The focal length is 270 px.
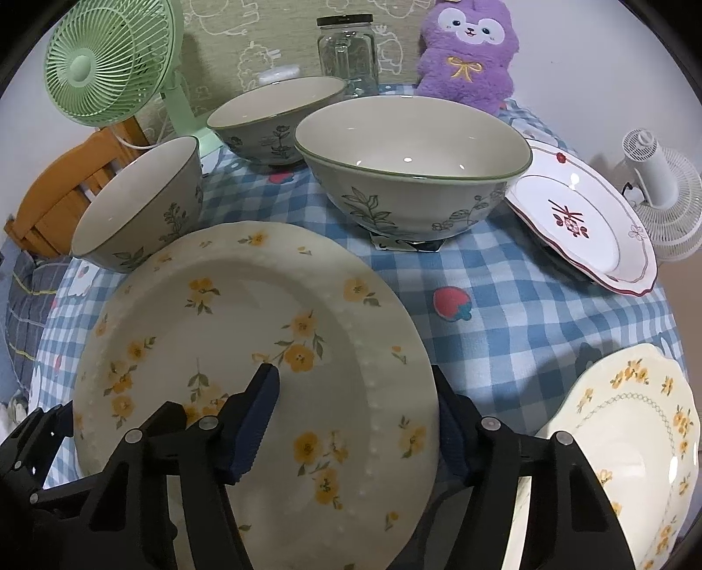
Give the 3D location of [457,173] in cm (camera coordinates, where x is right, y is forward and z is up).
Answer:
(7.0, 15.1, 8.2)

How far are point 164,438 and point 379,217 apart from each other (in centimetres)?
12.0

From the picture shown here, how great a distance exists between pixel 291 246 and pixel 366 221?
0.038m

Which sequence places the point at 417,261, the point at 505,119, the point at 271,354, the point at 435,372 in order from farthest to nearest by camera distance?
the point at 505,119 > the point at 417,261 > the point at 271,354 > the point at 435,372

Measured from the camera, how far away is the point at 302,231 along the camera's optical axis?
13.4cm

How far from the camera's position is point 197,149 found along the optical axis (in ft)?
0.458

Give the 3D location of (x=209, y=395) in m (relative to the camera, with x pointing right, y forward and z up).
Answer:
(-0.074, 0.123, -0.050)

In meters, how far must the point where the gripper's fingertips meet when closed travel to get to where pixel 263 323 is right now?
0.053

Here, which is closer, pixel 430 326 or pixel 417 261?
pixel 430 326

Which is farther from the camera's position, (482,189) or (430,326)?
(430,326)

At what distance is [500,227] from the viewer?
0.166 metres

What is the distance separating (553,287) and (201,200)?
0.252 meters

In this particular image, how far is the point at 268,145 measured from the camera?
17.5 centimetres

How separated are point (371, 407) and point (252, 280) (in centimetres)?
8.8

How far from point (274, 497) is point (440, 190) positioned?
144 mm

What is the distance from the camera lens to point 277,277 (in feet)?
0.422

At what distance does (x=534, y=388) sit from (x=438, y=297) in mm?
75

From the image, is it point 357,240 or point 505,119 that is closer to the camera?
point 357,240

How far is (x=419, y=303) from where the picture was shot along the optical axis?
0.477 feet

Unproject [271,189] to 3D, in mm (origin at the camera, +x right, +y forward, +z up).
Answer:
(-67, 210, 95)

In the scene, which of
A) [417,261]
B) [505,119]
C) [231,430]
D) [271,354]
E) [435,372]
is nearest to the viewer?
[231,430]

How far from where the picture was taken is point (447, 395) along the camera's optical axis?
90 mm

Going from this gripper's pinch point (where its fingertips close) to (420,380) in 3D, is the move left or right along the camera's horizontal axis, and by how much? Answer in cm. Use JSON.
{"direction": "right", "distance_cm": 2.5}

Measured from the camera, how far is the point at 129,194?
0.166 meters

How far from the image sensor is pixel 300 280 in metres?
0.123

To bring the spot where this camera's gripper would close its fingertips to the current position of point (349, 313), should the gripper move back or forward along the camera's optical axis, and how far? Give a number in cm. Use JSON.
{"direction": "back", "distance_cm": 1.8}

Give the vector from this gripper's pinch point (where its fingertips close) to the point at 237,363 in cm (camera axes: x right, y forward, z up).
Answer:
(-5.9, 0.1, 0.4)
